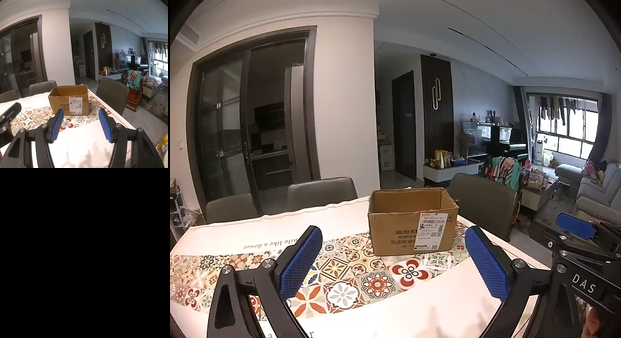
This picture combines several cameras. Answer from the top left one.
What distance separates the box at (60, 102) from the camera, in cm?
About 43.6 centimetres.
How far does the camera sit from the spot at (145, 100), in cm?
About 164.9 centimetres.
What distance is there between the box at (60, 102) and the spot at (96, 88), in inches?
About 89.0 inches.
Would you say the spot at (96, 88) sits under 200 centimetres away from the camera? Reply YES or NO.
NO.
